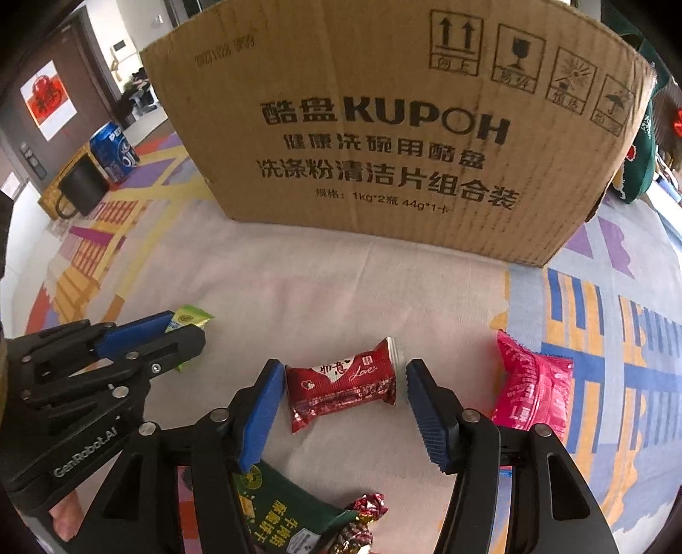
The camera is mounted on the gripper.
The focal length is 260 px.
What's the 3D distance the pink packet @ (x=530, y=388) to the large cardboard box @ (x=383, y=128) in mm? 123 millimeters.
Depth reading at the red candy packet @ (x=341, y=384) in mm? 112 millimeters.
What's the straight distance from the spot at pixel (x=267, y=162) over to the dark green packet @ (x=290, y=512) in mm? 172 millimeters.
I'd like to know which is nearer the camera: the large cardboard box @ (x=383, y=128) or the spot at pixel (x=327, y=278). The large cardboard box @ (x=383, y=128).
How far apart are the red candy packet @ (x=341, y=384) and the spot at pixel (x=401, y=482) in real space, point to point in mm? 58 millimeters.
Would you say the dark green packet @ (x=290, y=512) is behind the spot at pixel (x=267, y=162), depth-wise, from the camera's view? No.
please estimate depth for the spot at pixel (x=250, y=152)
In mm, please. 117 millimeters.
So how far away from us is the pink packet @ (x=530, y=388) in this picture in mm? 85 millimeters.
